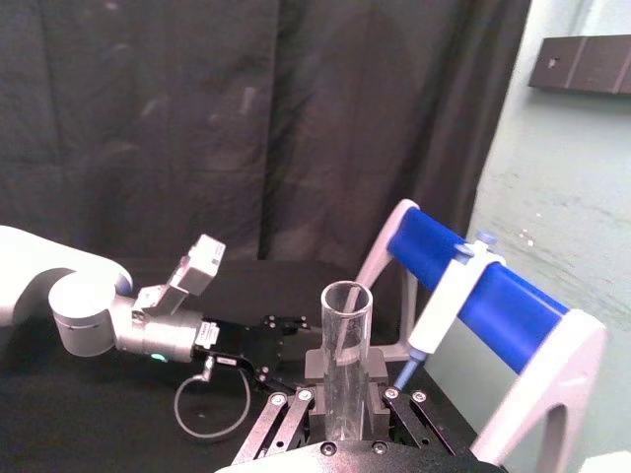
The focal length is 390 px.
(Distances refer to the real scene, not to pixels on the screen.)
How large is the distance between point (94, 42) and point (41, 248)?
39.4 cm

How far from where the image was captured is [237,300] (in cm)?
73.1

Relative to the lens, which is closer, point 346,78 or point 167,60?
point 167,60

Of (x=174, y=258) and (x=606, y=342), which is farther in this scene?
(x=174, y=258)

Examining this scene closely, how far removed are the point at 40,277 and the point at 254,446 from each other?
0.407 m

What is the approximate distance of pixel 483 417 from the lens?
91.2 centimetres

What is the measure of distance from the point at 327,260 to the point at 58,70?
0.648 metres

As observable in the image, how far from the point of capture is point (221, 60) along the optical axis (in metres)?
0.682

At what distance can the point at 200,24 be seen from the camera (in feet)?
2.128

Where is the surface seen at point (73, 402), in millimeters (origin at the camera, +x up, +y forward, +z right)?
(-199, 462, -290)

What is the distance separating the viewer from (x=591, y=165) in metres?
0.666

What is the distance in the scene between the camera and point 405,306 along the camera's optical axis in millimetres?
619

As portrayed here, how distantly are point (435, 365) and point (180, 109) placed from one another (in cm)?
90.0

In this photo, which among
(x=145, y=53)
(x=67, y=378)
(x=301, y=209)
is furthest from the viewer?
(x=301, y=209)

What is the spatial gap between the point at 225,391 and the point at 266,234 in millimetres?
420

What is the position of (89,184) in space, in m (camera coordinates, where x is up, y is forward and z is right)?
(0.098, 0.722, -0.422)

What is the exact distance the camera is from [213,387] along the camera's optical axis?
0.518 m

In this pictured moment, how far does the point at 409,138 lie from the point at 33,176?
0.735 m

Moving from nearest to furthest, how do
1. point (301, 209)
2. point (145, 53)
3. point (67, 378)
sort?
1. point (67, 378)
2. point (145, 53)
3. point (301, 209)

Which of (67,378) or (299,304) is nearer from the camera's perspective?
(67,378)

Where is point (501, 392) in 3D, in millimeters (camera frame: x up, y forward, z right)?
(-349, 863, 418)

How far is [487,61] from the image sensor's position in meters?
0.744

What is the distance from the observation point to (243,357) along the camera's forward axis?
1.404 feet
